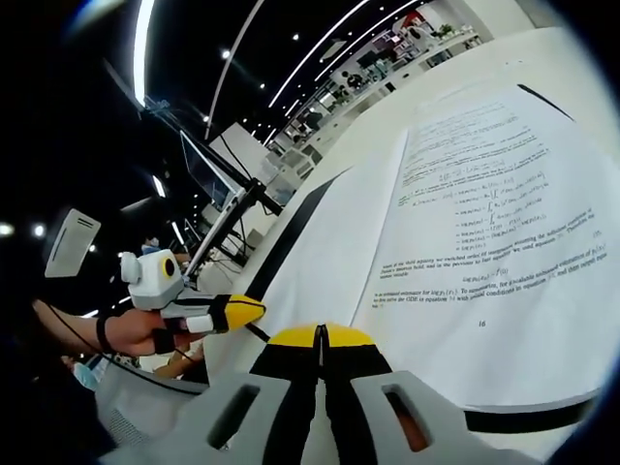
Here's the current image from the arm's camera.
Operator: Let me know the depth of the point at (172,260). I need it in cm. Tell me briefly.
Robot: Roughly 22.1 cm from the viewpoint.
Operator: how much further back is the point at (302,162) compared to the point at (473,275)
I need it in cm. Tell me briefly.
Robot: 309.1 cm behind.
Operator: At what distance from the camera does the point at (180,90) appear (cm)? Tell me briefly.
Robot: About 213.9 cm.
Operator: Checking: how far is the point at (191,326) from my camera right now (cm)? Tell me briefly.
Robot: The point at (191,326) sits about 18.3 cm away.
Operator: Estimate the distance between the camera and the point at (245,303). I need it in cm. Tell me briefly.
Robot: 22.9 cm.
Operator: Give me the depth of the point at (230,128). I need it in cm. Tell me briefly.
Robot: Close to 419.0 cm.
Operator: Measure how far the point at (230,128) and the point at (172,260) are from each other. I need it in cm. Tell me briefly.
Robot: Estimated: 518.5 cm.
